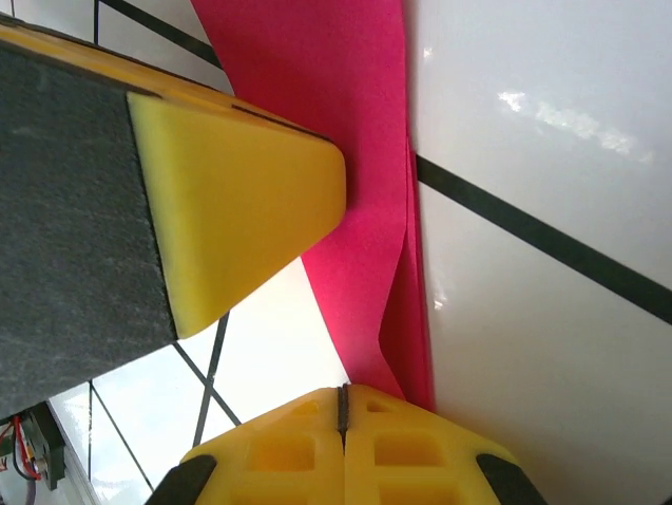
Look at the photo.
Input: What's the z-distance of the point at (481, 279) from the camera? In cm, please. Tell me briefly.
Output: It's 7.1 centimetres away.
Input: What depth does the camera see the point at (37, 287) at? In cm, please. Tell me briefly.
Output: That's 5.7 centimetres.
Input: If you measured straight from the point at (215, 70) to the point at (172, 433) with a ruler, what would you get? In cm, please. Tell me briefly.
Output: Somewhere around 14.3 centimetres.
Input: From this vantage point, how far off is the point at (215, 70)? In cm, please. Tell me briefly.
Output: Roughly 10.8 centimetres.
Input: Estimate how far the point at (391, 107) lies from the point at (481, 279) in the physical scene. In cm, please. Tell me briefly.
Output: The distance is about 3.4 centimetres.
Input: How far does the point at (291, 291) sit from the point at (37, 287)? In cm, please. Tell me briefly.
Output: About 5.6 centimetres apart.
